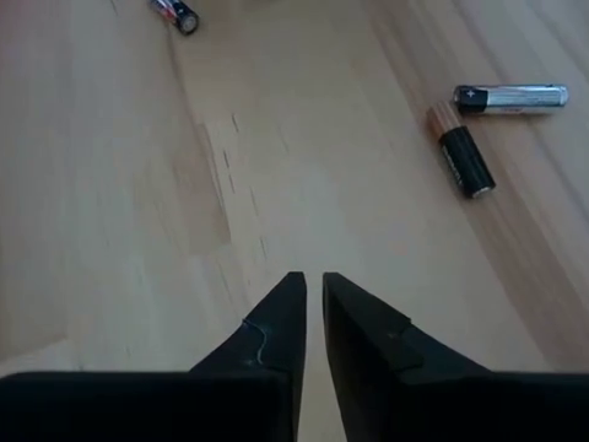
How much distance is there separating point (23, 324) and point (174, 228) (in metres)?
0.09

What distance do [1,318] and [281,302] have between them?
0.603ft

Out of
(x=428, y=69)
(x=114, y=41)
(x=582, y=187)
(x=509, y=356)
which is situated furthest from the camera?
(x=114, y=41)

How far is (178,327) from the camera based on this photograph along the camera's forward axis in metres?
0.18

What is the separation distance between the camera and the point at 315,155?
0.21 metres

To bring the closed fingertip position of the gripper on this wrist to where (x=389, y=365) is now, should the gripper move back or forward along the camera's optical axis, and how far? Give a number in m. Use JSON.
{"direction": "back", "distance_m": 0.046}

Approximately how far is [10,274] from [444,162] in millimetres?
229

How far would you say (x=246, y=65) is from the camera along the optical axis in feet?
0.75

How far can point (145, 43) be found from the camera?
0.24 metres

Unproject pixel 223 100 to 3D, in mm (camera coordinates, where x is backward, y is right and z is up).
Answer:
(-222, -40, 68)

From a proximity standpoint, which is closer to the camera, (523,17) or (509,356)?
(509,356)

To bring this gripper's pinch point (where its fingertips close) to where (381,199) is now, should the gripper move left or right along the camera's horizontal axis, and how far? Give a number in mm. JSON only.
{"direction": "right", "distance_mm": 37}

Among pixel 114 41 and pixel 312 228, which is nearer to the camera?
pixel 312 228

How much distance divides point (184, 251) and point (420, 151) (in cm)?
12.7

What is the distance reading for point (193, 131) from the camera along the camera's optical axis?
0.713 feet

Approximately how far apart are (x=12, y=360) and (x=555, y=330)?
247 millimetres

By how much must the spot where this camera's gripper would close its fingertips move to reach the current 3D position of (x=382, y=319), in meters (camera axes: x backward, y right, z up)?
(0.032, 0.012, 0.000)

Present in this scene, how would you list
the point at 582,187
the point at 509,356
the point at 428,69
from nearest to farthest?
the point at 509,356 → the point at 582,187 → the point at 428,69

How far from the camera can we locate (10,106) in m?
0.23

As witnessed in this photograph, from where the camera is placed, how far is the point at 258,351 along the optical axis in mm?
64

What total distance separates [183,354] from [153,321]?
22 mm

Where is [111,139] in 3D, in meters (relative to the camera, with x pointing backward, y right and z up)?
(-0.221, -0.105, 0.046)

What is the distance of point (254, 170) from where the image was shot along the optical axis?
0.21m

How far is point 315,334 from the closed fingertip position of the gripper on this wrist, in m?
0.07

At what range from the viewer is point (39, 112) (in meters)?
0.23

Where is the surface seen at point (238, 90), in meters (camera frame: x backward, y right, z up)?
(-0.223, -0.032, 0.074)

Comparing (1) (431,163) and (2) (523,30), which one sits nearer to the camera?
(1) (431,163)
